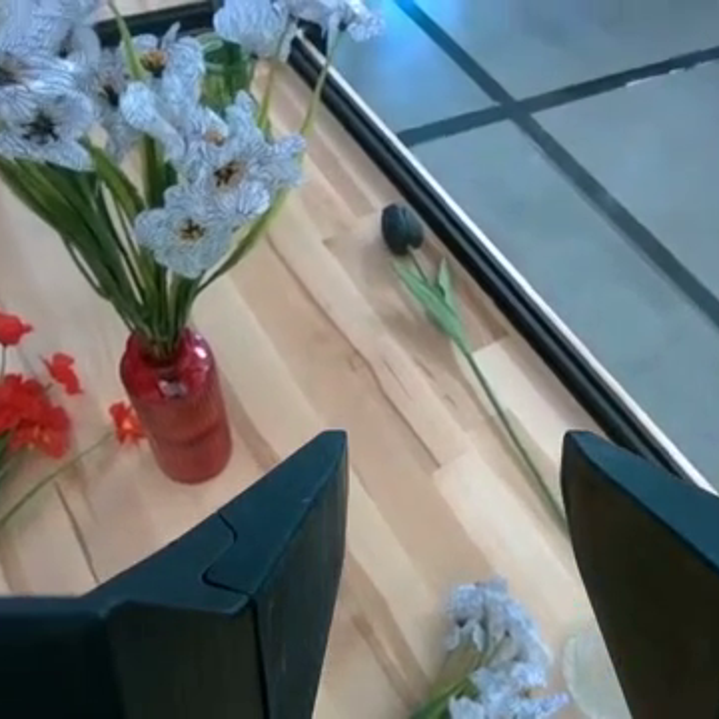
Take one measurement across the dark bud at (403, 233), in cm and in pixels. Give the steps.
Actual size ~ 4.6 cm
Opposite edges: (389, 204), (412, 250)
Size in the image = sqrt((412 - 389)**2 + (250 - 204)**2) = 51 px
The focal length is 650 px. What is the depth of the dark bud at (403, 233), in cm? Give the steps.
Distance from the camera = focal length * actual size / size in the image = 650 * 4.6 / 51 = 58.6 cm
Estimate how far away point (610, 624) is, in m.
0.09
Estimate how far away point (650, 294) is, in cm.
173.4
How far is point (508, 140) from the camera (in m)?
2.01
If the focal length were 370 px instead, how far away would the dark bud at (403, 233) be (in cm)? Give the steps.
Distance from the camera = focal length * actual size / size in the image = 370 * 4.6 / 51 = 33.4 cm
